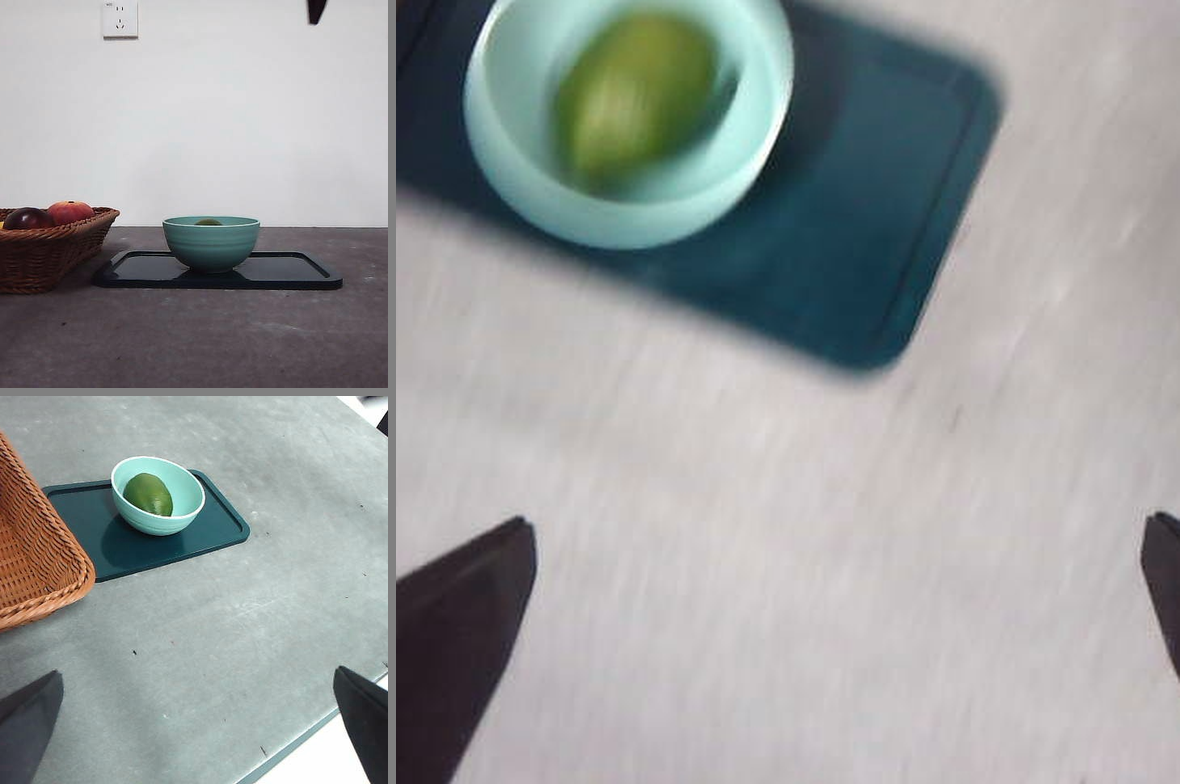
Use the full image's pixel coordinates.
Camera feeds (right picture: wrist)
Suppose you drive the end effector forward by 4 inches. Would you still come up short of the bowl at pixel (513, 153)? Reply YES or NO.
YES
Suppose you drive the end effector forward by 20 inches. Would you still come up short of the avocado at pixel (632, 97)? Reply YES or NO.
NO
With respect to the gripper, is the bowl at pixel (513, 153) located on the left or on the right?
Left
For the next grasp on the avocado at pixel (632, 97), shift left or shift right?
Left
